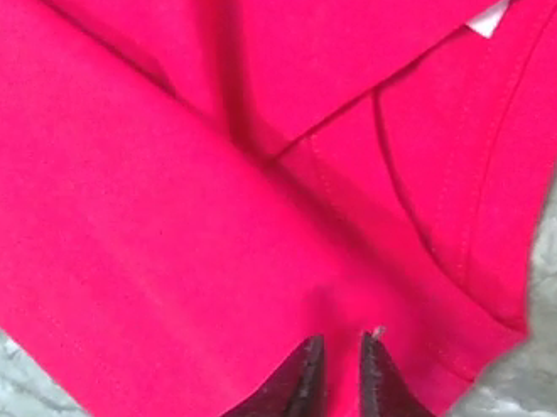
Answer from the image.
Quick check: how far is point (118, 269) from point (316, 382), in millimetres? 113 mm.
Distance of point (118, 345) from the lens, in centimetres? 23.3 cm.
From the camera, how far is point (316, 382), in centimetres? 13.1 cm.
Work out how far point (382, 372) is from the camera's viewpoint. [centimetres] 11.6 cm.
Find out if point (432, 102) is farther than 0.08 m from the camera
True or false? True.
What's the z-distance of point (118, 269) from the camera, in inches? 8.9 in.
